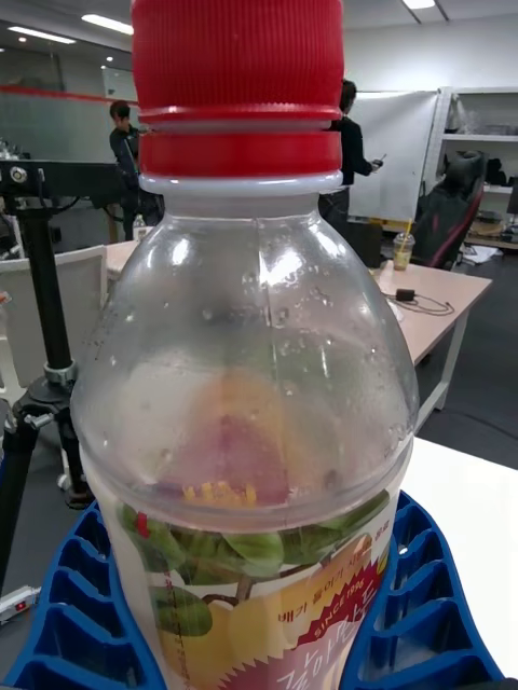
[request] Find the real distance, not the image one, between point (468, 176) and point (29, 322).
a) 1.7 meters
b) 2.4 meters
[reply] b
[request] Please compute the straight-line distance between point (493, 125) and point (449, 27).
a) 1.4 meters
b) 2.8 meters
c) 0.4 meters
d) 0.7 meters
[reply] a
[request] Check: point (29, 322) nearer than 1 meter to camera?
a) No
b) Yes
[reply] a
[request] Give the 3D distance separating point (71, 9) and point (437, 46).
a) 7.0 meters
b) 9.9 meters
c) 4.9 meters
d) 3.5 meters
[reply] c
[request] Guess how far point (468, 176) is from the lens.
a) 0.3 meters
b) 1.3 meters
c) 0.7 meters
d) 2.4 meters
[reply] d
[request] Find the depth of point (449, 27).
a) 7.7 meters
b) 5.4 meters
[reply] b
[request] Work out how far point (493, 125) is from the camera's viewpoint.
a) 9.5 meters
b) 1.6 meters
c) 5.2 meters
d) 2.9 meters
[reply] c
[request] How far does the camera sit from point (84, 236)?
a) 12.2 meters
b) 2.5 meters
c) 5.6 meters
[reply] c
